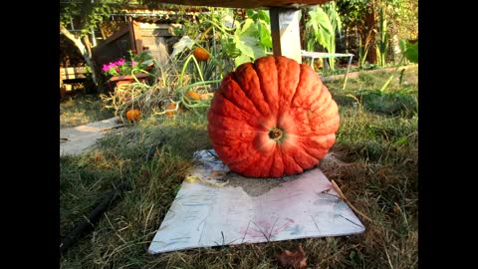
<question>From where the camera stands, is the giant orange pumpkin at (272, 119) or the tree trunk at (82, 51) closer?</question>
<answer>giant orange pumpkin</answer>
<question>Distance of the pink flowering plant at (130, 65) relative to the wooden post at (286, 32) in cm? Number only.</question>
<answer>201</answer>
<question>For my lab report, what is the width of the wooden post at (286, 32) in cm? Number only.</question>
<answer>10</answer>
